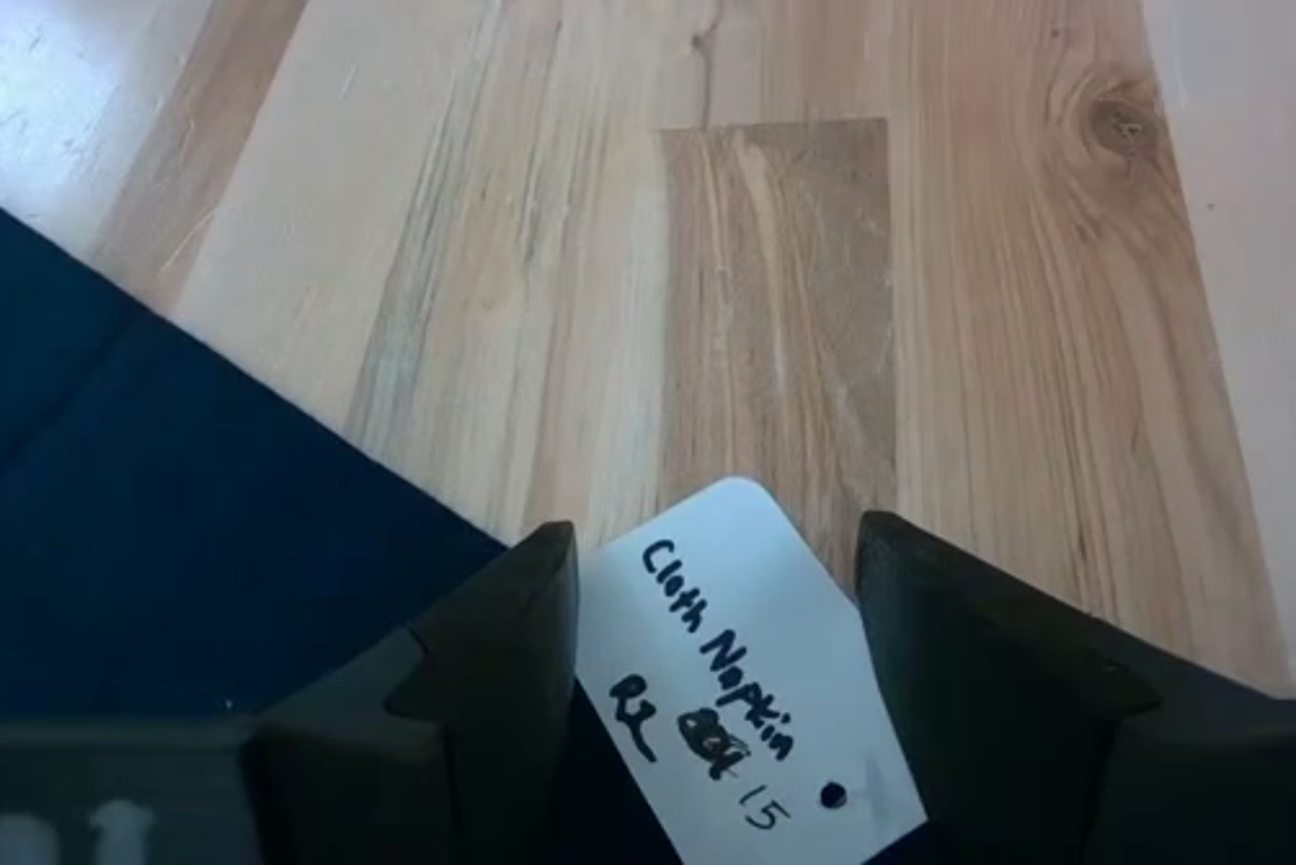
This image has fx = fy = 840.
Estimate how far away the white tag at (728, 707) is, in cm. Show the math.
Actual size ≈ 3.2 cm
Edge pixels: (629, 764), (860, 632)
Apparent size = √((860 − 629)² + (764 − 632)²) = 266 px
Depth = focal length × actual size ÷ apparent size = 840 × 3.2 ÷ 266 = 10.1 cm
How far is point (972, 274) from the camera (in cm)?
13.1
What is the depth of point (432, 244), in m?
0.157
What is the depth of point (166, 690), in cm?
12.2
